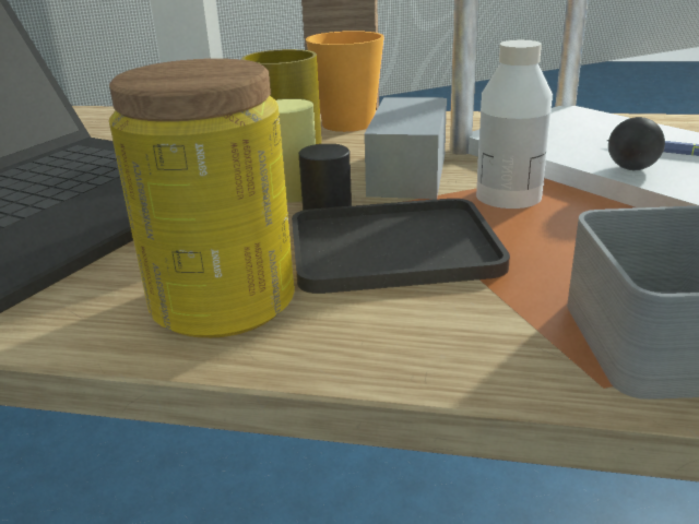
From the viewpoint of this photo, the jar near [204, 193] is 33.9 cm away.
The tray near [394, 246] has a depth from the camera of 47.5 cm.
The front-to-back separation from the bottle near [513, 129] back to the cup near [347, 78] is 19.7 cm.
